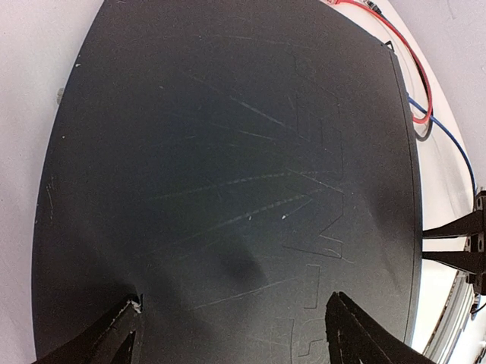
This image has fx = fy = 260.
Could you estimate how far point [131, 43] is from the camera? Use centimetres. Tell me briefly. 11.5 cm, roughly.
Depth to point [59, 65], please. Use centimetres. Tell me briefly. Estimated at 12.8 cm.
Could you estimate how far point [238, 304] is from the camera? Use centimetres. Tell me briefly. About 11.2 cm.
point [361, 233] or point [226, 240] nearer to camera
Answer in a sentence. Point [226, 240] sits closer.
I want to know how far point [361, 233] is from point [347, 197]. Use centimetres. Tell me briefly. Estimated: 2.8 cm.
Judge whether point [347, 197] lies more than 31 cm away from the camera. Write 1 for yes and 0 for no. 0
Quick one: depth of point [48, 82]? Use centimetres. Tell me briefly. Approximately 12.4 cm.
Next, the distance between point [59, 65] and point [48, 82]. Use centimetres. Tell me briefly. ~1.3 cm
